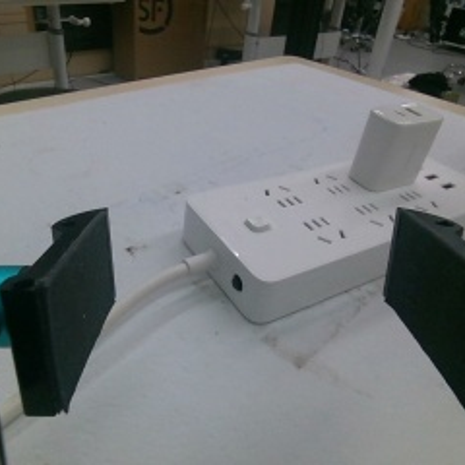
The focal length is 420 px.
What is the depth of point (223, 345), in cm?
19.8
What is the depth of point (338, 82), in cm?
63.6
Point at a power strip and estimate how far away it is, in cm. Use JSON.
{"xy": [293, 229], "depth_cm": 23.3}
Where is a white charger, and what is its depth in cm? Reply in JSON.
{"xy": [402, 126], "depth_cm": 25.3}
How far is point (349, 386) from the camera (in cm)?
18.4
